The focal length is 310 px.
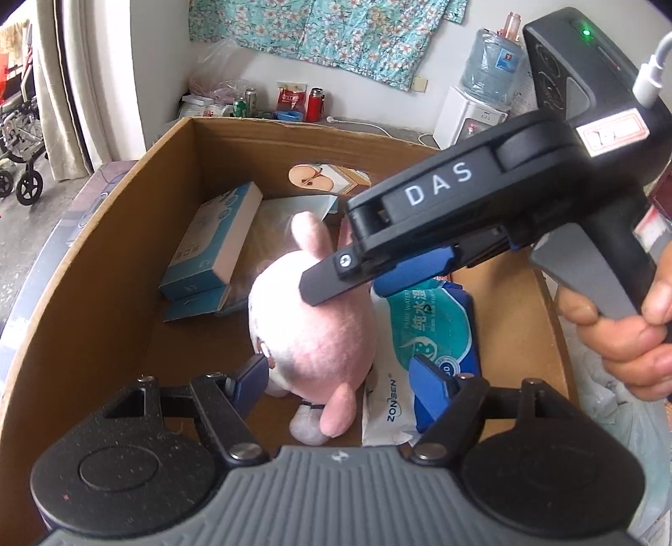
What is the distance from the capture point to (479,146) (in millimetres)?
88

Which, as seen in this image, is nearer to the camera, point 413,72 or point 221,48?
point 221,48

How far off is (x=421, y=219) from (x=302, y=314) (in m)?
0.08

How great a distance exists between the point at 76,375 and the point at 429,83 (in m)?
1.84

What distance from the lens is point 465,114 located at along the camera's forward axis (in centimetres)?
131.9

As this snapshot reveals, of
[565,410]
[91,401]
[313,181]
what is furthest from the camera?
[313,181]

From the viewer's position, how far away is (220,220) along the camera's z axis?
25.4 cm

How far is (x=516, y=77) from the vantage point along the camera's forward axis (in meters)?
1.15

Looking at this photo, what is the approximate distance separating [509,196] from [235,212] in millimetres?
223

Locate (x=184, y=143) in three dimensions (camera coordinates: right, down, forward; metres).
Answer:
(-0.138, -0.127, 0.234)

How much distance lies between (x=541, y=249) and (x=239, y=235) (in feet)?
0.71

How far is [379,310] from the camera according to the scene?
0.712 feet

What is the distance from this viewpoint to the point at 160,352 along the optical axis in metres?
0.21

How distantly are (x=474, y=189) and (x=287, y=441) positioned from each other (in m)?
0.19

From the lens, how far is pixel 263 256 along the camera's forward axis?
0.26 m

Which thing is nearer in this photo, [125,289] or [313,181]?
[125,289]

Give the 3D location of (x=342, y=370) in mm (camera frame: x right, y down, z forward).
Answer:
(2, 42, 157)

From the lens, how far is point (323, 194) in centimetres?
30.1

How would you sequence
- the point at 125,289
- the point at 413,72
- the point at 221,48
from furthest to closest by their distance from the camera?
1. the point at 413,72
2. the point at 221,48
3. the point at 125,289

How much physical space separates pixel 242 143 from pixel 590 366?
1.127 feet

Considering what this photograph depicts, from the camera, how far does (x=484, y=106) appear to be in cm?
125.6

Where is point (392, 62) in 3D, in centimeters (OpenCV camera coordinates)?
(27.3, -115.7, 130.7)

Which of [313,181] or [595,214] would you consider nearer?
[595,214]
